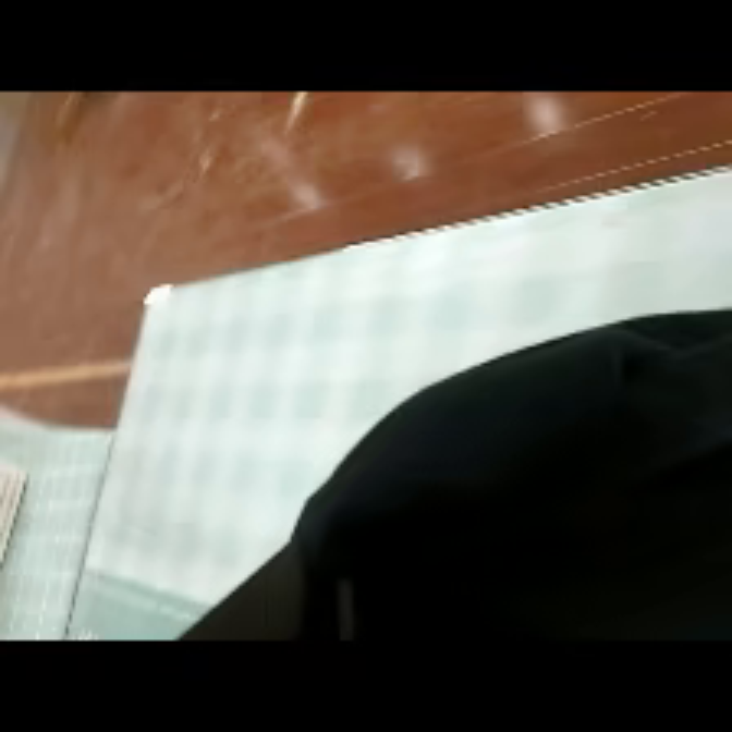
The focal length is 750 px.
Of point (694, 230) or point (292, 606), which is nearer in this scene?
point (292, 606)

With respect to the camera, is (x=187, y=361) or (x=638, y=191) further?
(x=187, y=361)

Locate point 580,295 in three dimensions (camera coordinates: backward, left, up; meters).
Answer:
(-0.547, -0.191, 0.081)

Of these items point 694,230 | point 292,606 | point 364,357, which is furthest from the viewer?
point 364,357

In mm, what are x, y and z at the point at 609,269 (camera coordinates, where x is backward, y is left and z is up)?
(-536, -208, 98)

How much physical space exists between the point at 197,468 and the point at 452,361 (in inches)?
13.85

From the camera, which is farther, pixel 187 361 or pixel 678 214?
pixel 187 361

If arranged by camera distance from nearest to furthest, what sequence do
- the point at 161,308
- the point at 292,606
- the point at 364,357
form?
the point at 292,606, the point at 364,357, the point at 161,308

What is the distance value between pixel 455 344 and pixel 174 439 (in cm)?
40.5

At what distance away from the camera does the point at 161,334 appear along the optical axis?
38.29 inches

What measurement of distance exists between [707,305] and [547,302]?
0.115 m

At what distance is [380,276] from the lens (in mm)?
705

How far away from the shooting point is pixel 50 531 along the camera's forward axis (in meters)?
1.067

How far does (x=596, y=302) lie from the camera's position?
53.7 cm

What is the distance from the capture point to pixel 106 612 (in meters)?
0.917

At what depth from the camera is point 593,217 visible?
0.556m

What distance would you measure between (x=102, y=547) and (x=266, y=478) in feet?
1.043

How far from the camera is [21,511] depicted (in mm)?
1152

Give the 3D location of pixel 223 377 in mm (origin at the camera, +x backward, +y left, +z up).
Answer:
(-850, 107, 33)

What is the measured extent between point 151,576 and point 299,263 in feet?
1.295

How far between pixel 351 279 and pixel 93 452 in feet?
1.622

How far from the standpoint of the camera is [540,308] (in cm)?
56.8

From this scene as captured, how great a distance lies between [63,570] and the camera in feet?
3.329
